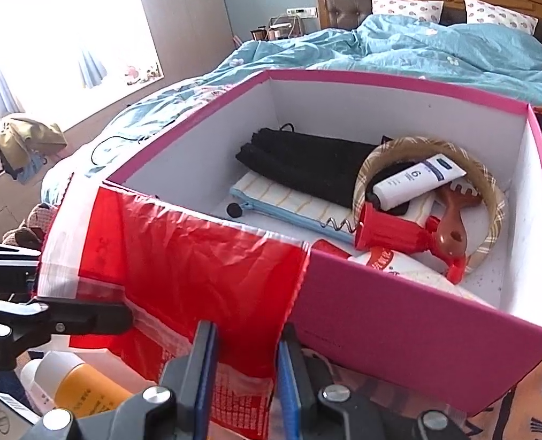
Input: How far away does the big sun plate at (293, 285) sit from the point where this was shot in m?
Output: not in the image
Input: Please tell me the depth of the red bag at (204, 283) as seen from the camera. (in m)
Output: 0.122 meters
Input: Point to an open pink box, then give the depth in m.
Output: (418, 331), 0.128 meters
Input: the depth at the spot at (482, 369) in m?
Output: 0.117 meters
